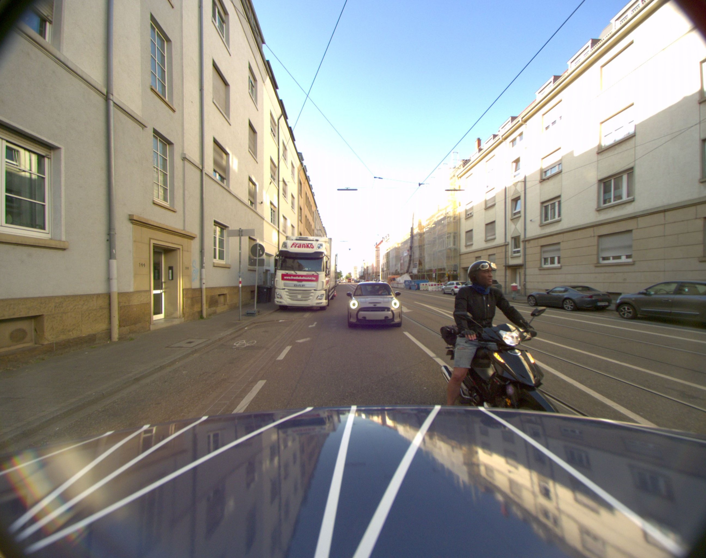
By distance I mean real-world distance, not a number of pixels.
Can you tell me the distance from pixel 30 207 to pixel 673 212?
21288mm

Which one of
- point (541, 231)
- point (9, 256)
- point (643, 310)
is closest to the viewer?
point (9, 256)

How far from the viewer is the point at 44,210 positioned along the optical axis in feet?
14.8

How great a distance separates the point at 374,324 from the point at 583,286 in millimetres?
15718

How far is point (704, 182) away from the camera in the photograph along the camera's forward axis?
1008 centimetres

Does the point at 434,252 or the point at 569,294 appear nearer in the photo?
the point at 569,294

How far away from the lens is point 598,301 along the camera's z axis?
11305 mm

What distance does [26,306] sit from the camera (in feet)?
13.5

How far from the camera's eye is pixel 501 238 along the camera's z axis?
2324cm

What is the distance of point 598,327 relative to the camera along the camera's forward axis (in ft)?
27.4

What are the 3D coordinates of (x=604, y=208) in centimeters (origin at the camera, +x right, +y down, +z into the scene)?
(1408, -409, 1393)

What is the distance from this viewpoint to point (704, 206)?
10.1 meters

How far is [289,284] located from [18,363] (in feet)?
26.0

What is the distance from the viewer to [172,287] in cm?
781

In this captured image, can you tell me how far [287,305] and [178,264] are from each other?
4635mm

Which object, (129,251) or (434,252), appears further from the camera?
(434,252)

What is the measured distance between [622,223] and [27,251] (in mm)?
21677

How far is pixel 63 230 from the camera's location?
4.68 metres

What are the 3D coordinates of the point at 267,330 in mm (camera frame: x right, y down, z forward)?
(-2868, 1594, 8209)

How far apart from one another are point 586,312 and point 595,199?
728 centimetres

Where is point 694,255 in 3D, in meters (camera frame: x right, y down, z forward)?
(14.27, -1.09, 10.39)

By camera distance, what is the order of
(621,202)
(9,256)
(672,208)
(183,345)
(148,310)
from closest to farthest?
(9,256) < (183,345) < (148,310) < (672,208) < (621,202)
